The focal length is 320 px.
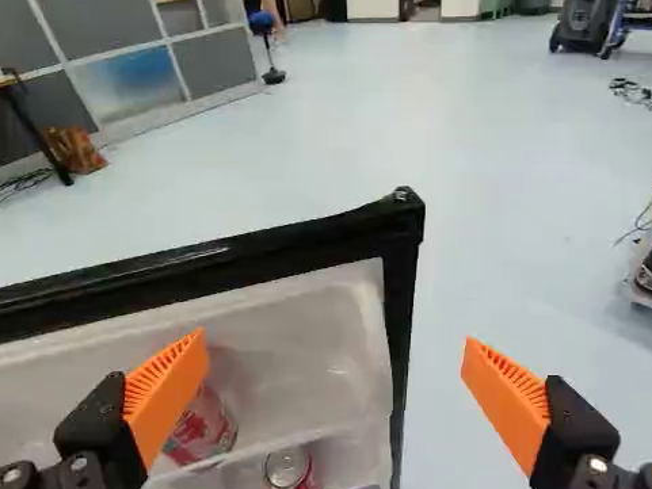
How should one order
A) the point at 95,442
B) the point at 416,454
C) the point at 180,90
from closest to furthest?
the point at 95,442 → the point at 416,454 → the point at 180,90

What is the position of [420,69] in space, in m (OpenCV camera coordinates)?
(1.111, -2.016, 3.890)

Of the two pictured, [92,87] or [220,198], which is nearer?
[220,198]

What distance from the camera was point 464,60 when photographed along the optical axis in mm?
3992

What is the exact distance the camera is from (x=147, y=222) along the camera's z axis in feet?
6.362

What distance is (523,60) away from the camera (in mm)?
3721

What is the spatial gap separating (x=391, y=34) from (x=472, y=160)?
509.2 centimetres

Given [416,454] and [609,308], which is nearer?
[416,454]

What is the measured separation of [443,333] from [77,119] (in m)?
3.394

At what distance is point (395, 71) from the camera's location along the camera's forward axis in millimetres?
3936

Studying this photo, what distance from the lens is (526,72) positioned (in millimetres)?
3353

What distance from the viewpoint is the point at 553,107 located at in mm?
2524

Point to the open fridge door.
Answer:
(405,271)

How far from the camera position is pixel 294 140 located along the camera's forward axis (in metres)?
2.642

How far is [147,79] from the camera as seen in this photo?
319.0 centimetres

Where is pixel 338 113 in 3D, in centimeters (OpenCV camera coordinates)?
(11.8, -117.1, 302.4)

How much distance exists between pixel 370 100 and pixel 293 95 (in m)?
0.944

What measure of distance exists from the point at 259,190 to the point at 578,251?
1688 mm
